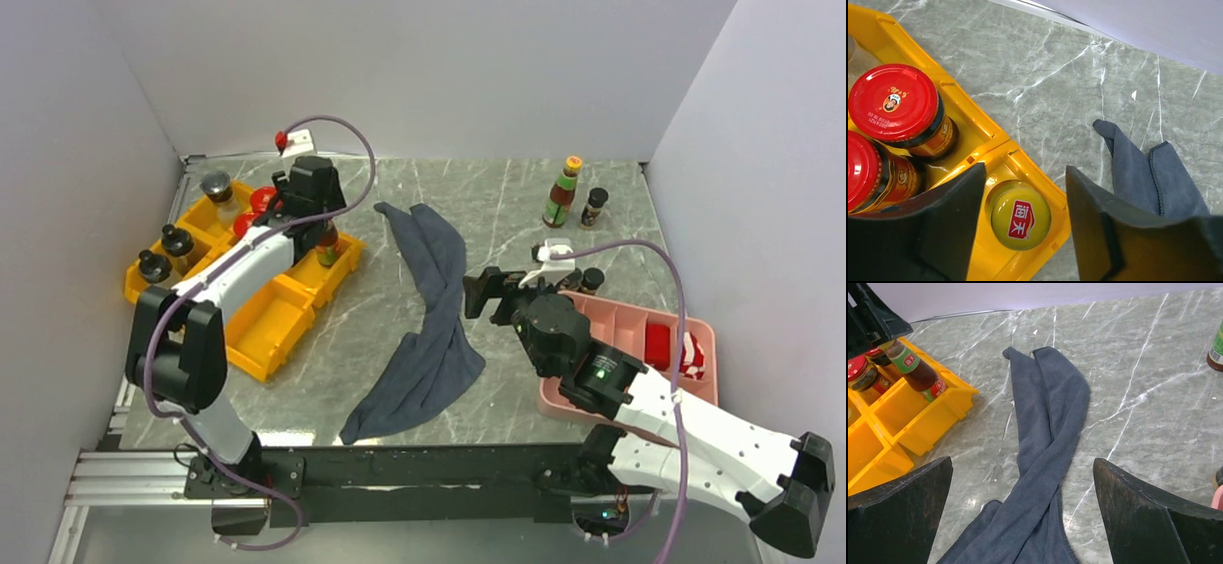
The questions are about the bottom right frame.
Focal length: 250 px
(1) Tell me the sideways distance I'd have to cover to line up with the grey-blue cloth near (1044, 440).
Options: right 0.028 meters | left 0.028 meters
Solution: right 0.028 meters
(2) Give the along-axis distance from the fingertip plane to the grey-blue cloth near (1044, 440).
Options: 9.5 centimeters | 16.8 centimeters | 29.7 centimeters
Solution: 16.8 centimeters
